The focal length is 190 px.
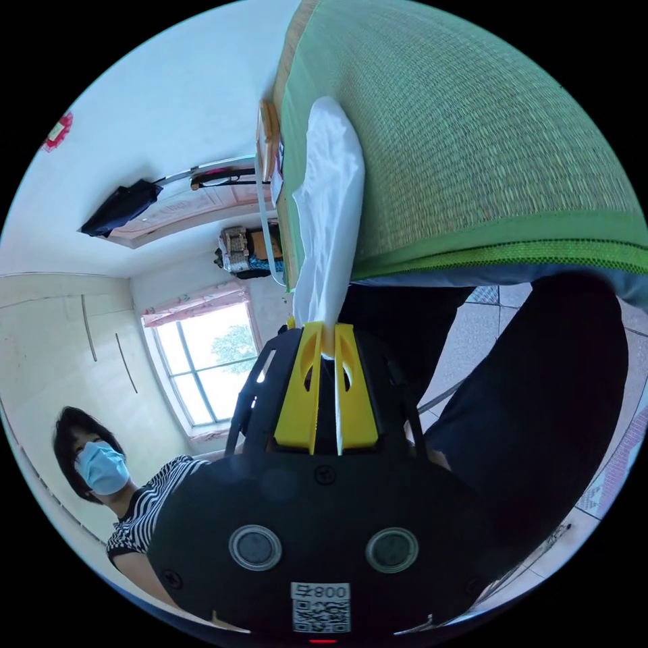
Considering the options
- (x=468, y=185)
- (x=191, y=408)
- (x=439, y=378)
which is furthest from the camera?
(x=191, y=408)

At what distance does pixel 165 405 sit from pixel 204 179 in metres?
4.577

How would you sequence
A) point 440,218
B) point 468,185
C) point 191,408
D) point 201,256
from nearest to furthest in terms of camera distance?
point 468,185
point 440,218
point 201,256
point 191,408

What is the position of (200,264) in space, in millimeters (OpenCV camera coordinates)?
(-2411, -1220, 2985)

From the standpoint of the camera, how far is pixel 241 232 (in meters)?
2.494

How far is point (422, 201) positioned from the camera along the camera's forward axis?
6.79 inches

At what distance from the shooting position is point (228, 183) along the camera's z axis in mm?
1289

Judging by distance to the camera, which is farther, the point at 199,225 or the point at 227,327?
the point at 227,327

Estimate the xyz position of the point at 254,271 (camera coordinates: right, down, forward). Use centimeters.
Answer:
(-134.2, -103.8, 320.1)

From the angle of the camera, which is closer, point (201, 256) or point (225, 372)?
point (201, 256)

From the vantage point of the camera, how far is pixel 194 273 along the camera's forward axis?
2.985m

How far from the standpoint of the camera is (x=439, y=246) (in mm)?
173

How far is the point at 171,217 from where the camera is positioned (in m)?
1.680

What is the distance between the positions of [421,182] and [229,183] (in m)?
1.919

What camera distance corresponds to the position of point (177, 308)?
9.853 ft

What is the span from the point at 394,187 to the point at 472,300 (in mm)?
900

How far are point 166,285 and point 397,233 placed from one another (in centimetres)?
420.2

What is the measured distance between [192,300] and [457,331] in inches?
156.09

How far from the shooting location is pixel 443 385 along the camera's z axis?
1138 millimetres

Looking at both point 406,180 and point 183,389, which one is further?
point 183,389

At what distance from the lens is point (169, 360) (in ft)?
11.078

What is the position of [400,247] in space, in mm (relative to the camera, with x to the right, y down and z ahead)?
(100, -112, 236)

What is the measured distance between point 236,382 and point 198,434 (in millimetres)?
1840
